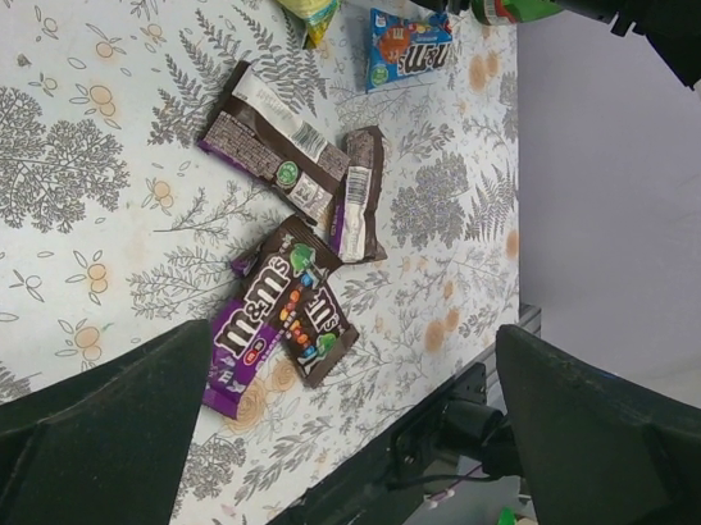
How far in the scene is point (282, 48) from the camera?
1.188 feet

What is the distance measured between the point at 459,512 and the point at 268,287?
492 mm

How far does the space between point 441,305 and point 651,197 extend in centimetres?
32.8

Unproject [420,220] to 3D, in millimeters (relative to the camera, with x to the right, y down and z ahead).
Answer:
(73, -42, 518)

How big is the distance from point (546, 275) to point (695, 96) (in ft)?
0.99

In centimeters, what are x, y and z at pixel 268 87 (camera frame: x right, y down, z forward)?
(-5.3, -11.2, 32.5)

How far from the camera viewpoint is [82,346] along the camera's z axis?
27.6 centimetres

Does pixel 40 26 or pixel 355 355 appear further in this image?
pixel 355 355

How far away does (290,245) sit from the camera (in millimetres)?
348

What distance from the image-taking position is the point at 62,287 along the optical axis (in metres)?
0.27

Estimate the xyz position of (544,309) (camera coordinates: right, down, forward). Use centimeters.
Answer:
(30.6, 7.4, 78.7)

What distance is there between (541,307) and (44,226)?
2.321ft

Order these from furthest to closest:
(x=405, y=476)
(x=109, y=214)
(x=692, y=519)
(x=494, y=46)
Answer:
(x=494, y=46)
(x=405, y=476)
(x=109, y=214)
(x=692, y=519)

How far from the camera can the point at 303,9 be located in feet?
1.13

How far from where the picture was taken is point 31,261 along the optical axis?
25.4cm

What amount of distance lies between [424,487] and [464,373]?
14.3 cm

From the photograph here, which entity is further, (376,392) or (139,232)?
(376,392)

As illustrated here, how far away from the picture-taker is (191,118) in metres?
0.31

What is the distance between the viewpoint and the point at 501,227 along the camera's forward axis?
664mm

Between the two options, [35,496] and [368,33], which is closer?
[35,496]

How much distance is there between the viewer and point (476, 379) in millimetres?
637

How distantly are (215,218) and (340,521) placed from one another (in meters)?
0.32

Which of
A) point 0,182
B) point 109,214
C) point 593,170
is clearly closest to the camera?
point 0,182
